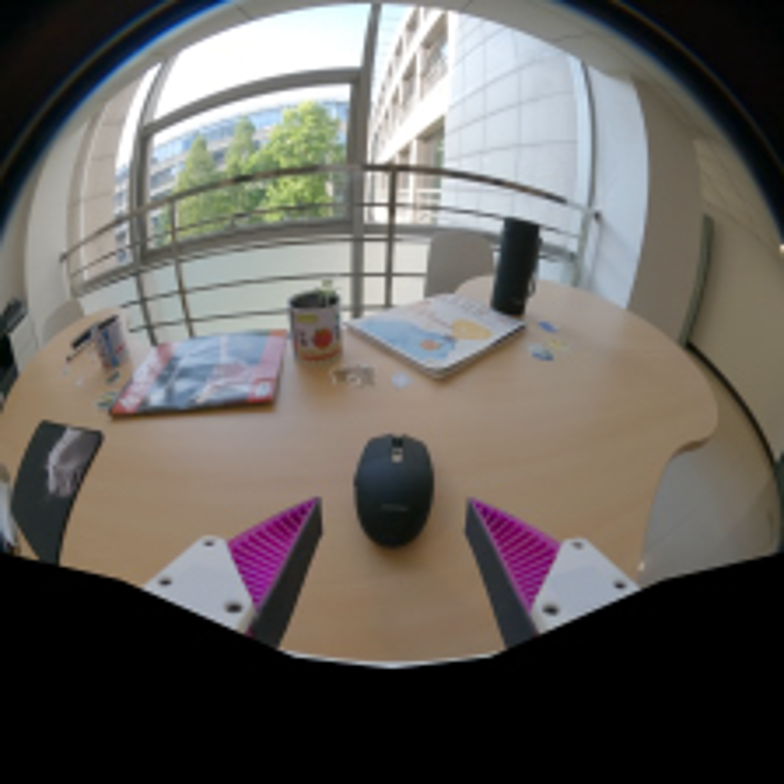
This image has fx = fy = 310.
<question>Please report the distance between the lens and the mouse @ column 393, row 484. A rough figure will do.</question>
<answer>220 millimeters</answer>
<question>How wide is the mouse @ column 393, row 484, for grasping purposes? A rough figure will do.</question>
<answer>58 millimeters</answer>
